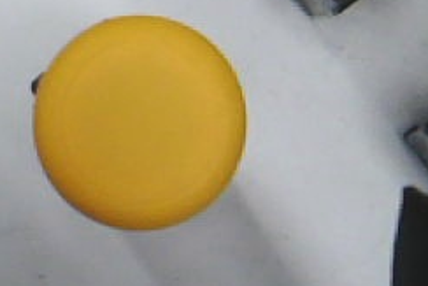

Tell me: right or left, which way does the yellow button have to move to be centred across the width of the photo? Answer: Right.
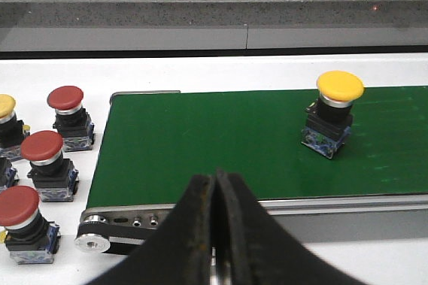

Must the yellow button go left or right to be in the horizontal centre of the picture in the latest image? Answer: Left.
